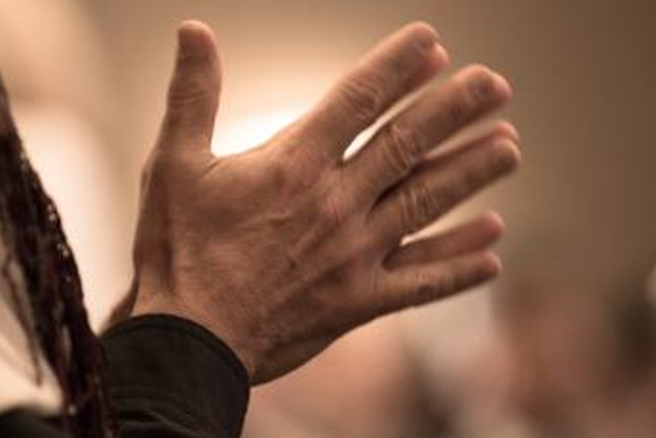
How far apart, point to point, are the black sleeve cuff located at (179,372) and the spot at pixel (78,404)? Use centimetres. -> Looks like 10.3 centimetres.
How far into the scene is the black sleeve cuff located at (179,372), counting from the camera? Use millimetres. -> Depth: 1149 millimetres.
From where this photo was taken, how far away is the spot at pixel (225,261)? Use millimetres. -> I'd estimate 1206 millimetres.
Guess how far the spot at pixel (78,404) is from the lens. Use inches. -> Depth: 41.7 inches.
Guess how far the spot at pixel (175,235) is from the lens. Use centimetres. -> I'd say 122.0 centimetres.
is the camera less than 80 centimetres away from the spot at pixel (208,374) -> No.
